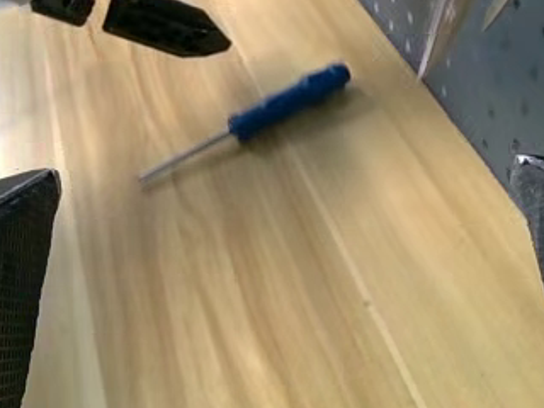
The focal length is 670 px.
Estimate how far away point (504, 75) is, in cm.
34.2
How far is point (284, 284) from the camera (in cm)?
35.5
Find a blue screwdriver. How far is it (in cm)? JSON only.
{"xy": [313, 87], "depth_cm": 43.8}
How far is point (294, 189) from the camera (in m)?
0.399
